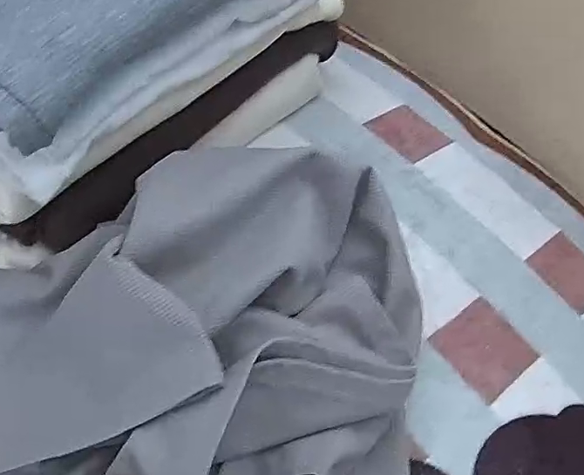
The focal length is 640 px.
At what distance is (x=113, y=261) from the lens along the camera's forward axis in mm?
364

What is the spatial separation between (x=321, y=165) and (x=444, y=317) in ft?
0.503

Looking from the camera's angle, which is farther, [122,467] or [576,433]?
[576,433]

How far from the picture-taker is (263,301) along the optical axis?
0.399 metres

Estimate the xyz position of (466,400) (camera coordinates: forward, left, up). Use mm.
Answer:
(447, -129, -111)

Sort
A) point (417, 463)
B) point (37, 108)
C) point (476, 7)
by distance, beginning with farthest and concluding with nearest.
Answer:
point (476, 7) > point (417, 463) > point (37, 108)

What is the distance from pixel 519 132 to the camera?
640 millimetres

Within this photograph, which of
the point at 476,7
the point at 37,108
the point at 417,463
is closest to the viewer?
the point at 37,108

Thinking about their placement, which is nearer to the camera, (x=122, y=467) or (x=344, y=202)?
(x=122, y=467)

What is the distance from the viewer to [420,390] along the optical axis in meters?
0.449

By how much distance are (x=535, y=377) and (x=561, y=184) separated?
0.239 m

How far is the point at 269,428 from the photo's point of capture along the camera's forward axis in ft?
1.232

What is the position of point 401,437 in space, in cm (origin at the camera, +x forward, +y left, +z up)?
(40.9, -7.5, -12.7)

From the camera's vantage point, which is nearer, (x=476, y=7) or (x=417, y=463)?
(x=417, y=463)

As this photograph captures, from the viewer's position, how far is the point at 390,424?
0.406 metres

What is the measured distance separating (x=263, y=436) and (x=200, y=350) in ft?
0.222

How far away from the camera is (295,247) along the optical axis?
16.15 inches

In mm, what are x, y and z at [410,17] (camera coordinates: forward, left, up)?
(681, -136, 242)

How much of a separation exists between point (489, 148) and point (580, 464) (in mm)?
326

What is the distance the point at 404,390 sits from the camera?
389mm

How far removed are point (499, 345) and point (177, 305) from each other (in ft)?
0.852

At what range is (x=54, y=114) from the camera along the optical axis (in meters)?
0.340

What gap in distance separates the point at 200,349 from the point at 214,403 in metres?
0.032
